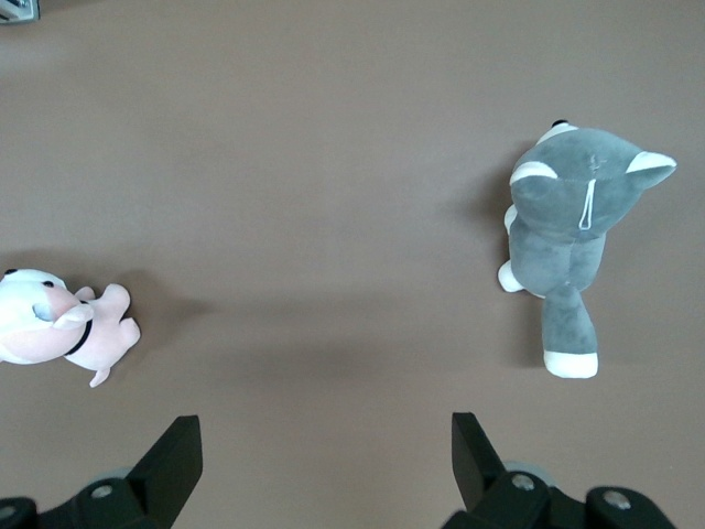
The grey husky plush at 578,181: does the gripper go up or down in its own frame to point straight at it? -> up
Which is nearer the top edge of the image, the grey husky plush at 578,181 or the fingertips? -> the grey husky plush at 578,181
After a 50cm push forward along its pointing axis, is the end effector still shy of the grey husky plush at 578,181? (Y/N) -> N
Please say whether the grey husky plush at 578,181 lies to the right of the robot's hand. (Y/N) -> Y
